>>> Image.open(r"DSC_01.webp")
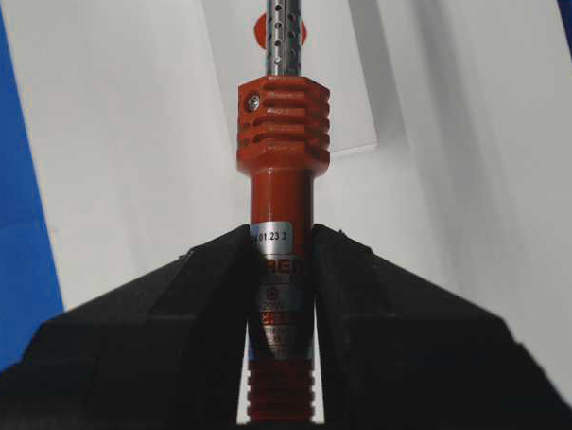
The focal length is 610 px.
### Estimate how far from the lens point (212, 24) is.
~9.5 in.

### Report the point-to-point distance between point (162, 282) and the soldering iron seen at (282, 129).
~2.4 in.

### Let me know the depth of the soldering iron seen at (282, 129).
~5.9 in.

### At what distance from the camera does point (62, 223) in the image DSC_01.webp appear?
~10.3 in.

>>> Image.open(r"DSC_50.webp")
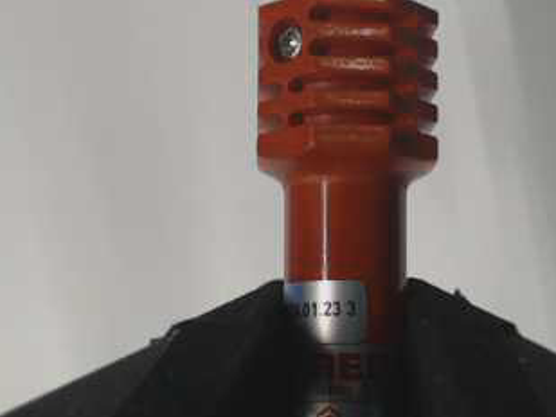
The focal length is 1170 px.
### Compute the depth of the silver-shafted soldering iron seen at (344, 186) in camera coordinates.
~5.9 in.

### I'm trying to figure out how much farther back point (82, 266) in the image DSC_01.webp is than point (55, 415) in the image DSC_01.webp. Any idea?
~7.7 in.

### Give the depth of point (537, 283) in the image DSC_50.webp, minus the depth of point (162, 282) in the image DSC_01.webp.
5.0 in.

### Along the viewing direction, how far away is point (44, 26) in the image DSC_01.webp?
~10.6 in.

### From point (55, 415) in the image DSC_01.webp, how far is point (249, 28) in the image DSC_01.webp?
~7.9 in.

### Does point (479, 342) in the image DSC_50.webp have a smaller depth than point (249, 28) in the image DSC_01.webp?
Yes.

